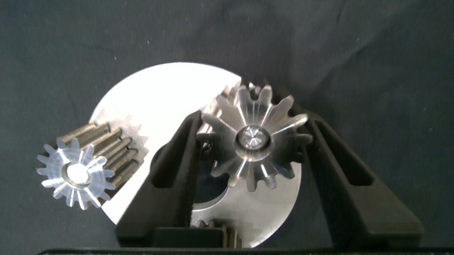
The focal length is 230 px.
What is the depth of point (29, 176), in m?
0.163
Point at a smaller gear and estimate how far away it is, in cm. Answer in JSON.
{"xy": [76, 174], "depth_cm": 12.2}
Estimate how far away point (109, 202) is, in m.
0.158
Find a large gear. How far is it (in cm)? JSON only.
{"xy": [257, 141], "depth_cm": 9.8}
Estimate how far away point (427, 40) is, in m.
0.120
